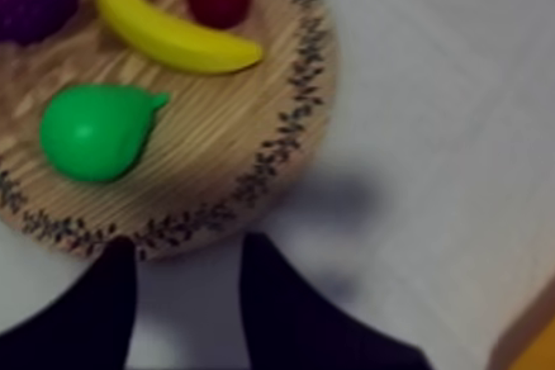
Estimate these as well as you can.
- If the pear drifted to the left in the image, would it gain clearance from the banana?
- yes
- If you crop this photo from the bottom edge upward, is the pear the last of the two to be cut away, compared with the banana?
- no
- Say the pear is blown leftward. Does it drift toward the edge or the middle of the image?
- the edge
